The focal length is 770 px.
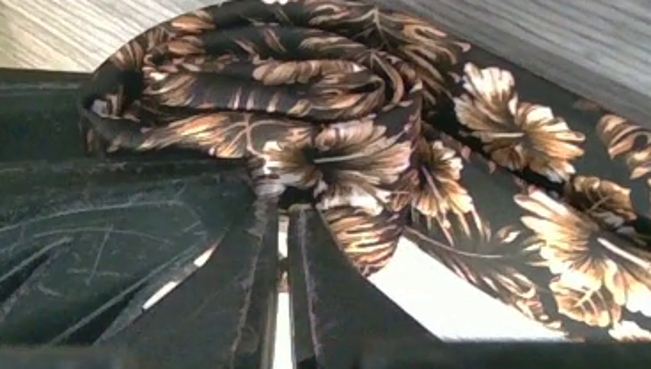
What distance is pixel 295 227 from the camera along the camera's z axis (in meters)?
0.13

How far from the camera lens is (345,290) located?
99mm

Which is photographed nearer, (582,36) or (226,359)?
(226,359)

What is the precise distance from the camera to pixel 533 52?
0.13m

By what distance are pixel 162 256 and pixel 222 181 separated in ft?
0.07

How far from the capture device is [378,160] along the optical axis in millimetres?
136

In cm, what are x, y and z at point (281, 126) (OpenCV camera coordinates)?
(-0.8, -1.0, 13.0)

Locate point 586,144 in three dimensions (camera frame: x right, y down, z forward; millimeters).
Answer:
(44, -7, 130)

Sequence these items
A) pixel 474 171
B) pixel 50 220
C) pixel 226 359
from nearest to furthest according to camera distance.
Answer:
pixel 226 359 → pixel 50 220 → pixel 474 171

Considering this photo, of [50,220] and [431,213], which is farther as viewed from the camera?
[431,213]

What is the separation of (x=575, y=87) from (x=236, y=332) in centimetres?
7.6

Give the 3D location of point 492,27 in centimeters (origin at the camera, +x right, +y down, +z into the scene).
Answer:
(2.9, -2.7, 13.3)

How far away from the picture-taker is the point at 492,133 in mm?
140

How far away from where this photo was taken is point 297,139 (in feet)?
0.43

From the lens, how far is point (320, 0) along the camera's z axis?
0.14 meters

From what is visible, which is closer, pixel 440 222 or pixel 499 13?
pixel 499 13

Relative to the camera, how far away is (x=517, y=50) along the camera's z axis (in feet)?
0.43

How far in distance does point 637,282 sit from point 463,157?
0.119 feet

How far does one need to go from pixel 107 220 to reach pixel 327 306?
0.168 feet

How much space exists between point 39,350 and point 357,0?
12.1 cm

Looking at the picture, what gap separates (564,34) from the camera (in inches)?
4.92

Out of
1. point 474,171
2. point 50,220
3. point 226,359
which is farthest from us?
point 474,171

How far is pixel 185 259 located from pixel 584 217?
7.3cm
